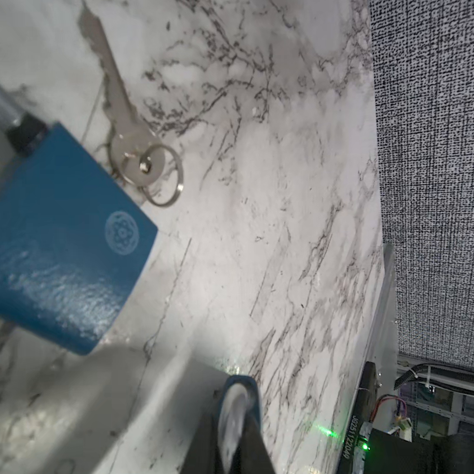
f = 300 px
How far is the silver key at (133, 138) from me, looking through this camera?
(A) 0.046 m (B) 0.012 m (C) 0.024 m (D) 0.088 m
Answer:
(D)
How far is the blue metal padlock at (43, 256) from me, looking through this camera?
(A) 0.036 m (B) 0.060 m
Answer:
(B)
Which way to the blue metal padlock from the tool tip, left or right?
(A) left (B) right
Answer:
(A)
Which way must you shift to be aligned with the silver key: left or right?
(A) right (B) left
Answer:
(B)
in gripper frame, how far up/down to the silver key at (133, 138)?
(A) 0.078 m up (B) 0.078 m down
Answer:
(A)
